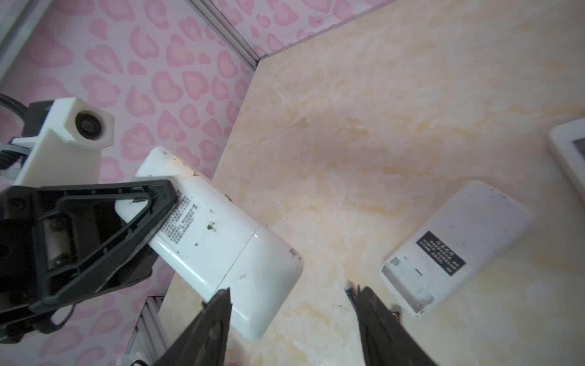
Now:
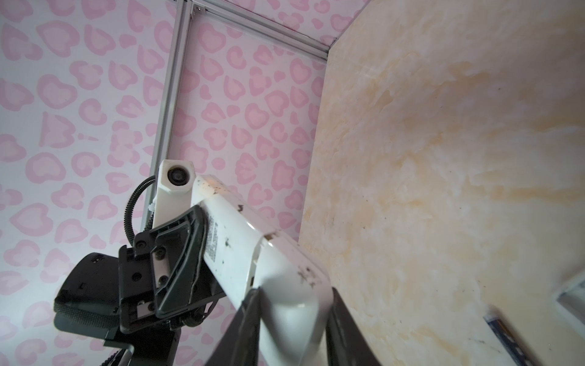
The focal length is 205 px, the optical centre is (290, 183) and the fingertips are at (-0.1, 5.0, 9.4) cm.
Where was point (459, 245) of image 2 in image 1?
[336, 240]
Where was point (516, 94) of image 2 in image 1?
[379, 149]
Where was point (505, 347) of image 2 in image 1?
[353, 306]
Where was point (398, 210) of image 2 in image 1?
[298, 212]
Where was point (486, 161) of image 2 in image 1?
[359, 186]
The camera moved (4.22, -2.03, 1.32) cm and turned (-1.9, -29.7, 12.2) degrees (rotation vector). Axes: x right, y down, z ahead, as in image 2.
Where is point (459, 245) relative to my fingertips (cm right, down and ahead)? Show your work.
Match in image 1: (336, 240)
Lens distortion: small
With the camera's turn undone = (336, 240) rotated by (1.9, 29.7, -12.2) degrees = (491, 222)
Shift in x = 491 - 459 = 32 px
Pixels from centre = 491 - 290 = 201 px
Depth = (focal length * move right - pixels from centre * move ahead) / shift = (205 * 4.22 - 201 * 1.32) / 32 = (865.1 - 265.32) / 32 = 599.78 / 32 = 18.7 cm
Right of the camera ~ 15.4 cm
Down from the camera ~ 5.3 cm
From the fingertips = (right, down, depth) - fingertips = (15.4, 5.3, 18.7) - (-0.1, 5.0, 9.4) = (15.5, 0.3, 9.3) cm
If I closed now, would that point be between the fingertips? no
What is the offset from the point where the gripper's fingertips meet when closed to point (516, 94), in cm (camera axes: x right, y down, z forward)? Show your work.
Match in image 1: (379, 149)
Lens distortion: small
With the camera's turn undone = (379, 149) rotated by (1.9, 29.7, -12.2) degrees = (546, 80)
Shift in x = 546 - 516 = 30 px
Pixels from centre = 546 - 290 = 256 px
Depth = (focal length * move right - pixels from centre * move ahead) / shift = (205 * 4.22 - 256 * 1.32) / 30 = (865.1 - 337.92) / 30 = 527.18 / 30 = 17.6 cm
Right of the camera ~ 19.4 cm
Down from the camera ~ -7.2 cm
From the fingertips = (right, down, depth) - fingertips = (19.4, -7.2, 17.6) - (-0.1, 5.0, 9.4) = (19.5, -12.2, 8.2) cm
If I closed now, would that point be between the fingertips? no
